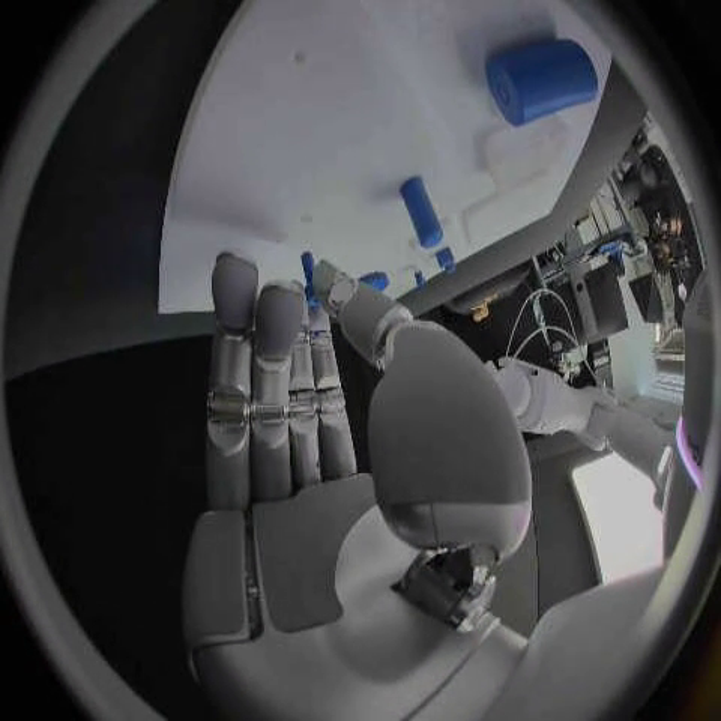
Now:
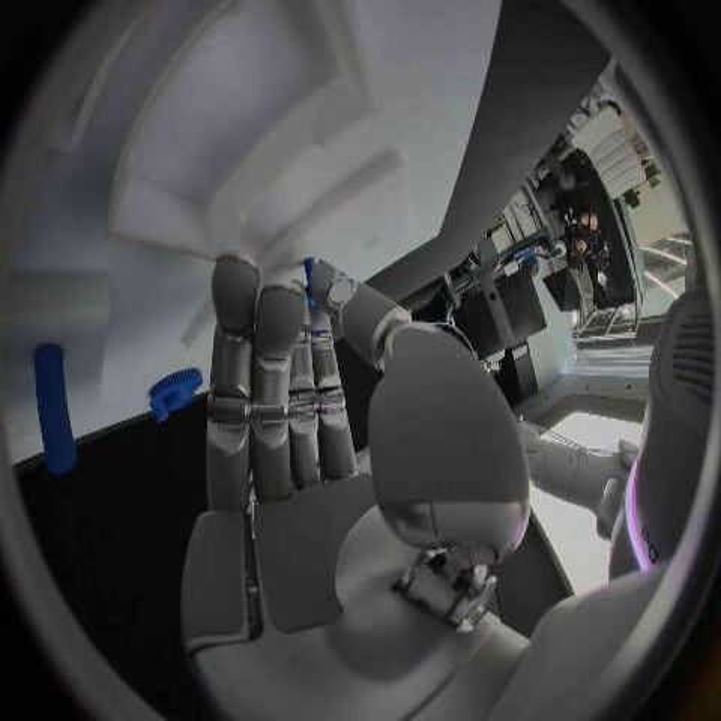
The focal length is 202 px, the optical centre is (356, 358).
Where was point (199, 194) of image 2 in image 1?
[494, 163]
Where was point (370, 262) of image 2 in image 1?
[511, 225]
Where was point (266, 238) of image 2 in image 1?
[493, 192]
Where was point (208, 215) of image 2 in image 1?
[489, 172]
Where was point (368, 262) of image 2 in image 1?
[511, 224]
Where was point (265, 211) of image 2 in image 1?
[502, 180]
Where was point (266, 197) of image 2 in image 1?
[506, 174]
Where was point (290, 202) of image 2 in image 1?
[510, 179]
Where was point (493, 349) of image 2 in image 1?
[576, 341]
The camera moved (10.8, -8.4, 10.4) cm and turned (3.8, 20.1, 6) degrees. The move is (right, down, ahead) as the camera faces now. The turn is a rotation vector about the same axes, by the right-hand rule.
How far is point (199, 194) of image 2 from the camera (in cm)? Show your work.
In image 1: (494, 163)
Lens distortion: too large to triangulate
Depth by eye ≈ 4.9 cm
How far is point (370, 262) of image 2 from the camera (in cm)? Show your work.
In image 1: (511, 225)
Lens distortion: too large to triangulate
Depth by eye ≈ 19.7 cm
